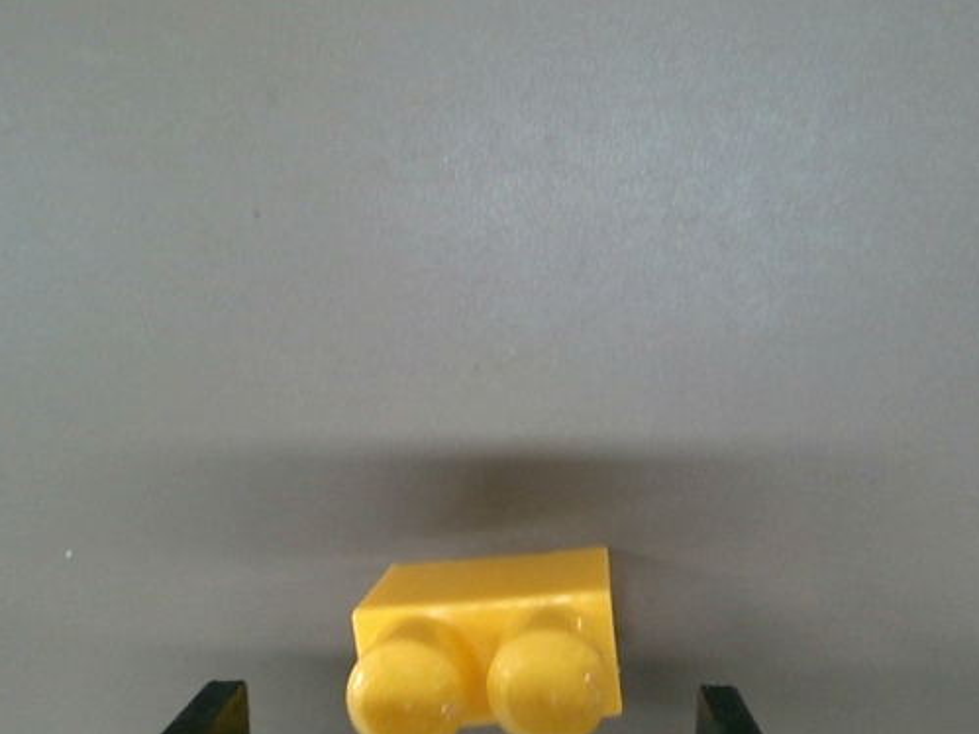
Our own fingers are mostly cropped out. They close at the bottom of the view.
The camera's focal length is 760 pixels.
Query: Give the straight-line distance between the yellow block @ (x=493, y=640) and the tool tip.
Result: 0.6 inches
